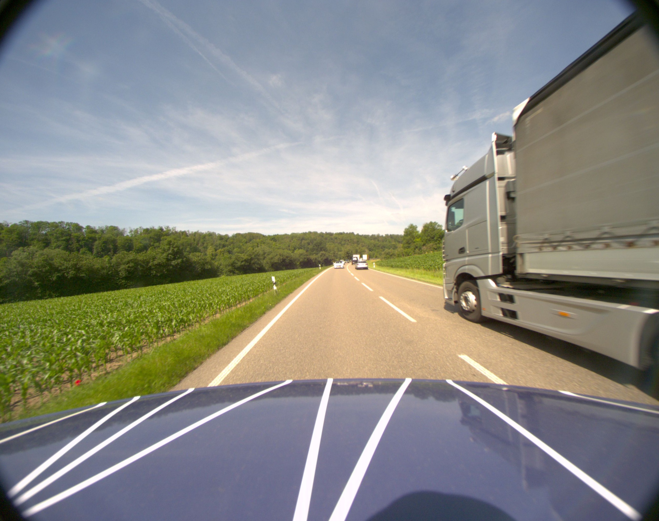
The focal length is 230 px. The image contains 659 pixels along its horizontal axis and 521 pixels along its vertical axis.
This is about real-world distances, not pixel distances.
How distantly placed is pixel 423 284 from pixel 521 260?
11183 mm

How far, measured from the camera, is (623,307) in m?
2.93

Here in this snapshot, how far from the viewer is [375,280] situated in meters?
18.0

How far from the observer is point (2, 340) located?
8.42 meters

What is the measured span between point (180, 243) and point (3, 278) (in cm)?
2953

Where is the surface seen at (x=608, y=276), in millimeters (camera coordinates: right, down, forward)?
(3701, 178, 3086)

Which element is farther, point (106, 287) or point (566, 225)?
point (106, 287)

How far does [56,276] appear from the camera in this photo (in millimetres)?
43752

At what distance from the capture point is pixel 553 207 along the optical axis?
10.6 feet

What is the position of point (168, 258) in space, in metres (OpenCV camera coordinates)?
(-43.67, -1.19, 62.22)

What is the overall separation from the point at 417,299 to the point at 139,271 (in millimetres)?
68006

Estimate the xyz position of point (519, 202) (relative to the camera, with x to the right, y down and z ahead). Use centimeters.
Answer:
(316, -102, 388)

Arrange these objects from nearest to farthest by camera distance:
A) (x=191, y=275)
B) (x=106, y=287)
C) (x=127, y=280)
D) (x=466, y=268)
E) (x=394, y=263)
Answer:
(x=466, y=268) → (x=394, y=263) → (x=106, y=287) → (x=127, y=280) → (x=191, y=275)

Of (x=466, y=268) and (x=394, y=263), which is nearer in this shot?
(x=466, y=268)

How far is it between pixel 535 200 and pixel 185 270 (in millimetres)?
77718

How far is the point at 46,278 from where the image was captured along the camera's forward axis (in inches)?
1708

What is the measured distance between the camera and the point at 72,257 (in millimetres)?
45171

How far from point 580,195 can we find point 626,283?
1.25 meters

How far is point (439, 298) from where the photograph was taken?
9575mm

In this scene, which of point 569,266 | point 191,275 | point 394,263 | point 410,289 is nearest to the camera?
point 569,266

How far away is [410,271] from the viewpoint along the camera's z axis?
990 inches

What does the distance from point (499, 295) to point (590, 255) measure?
69.0 inches

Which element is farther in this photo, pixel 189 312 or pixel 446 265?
pixel 446 265
